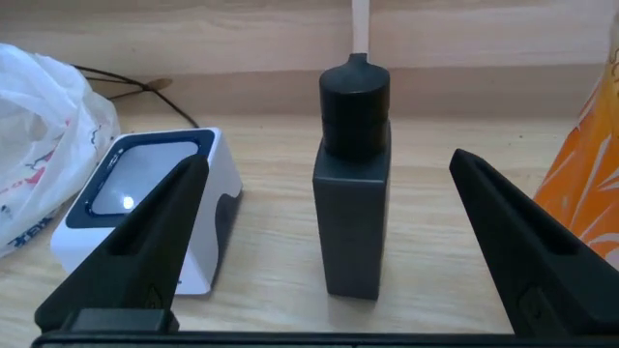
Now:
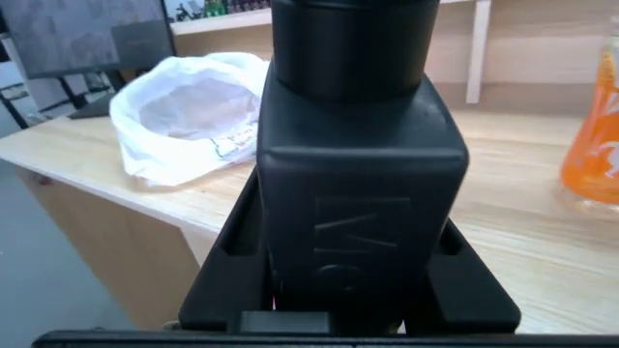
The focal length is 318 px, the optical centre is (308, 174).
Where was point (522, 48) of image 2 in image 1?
[414, 25]
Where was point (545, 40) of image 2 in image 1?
[439, 13]
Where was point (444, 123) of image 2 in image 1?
on the gripper
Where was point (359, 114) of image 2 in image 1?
on the gripper
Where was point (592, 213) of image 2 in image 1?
hidden
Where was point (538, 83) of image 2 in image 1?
[434, 69]
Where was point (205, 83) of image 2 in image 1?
out of view
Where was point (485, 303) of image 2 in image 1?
on the gripper
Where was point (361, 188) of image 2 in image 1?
on the gripper
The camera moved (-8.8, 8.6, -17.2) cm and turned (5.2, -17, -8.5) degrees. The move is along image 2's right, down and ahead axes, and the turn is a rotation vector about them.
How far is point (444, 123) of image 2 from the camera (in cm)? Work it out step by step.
Match in image 1: it moves with the camera, so can't triangulate
Estimated depth ≈ 6.0 cm
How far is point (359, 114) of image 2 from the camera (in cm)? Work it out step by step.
Match in image 1: it moves with the camera, so can't triangulate
Estimated depth ≈ 6.1 cm
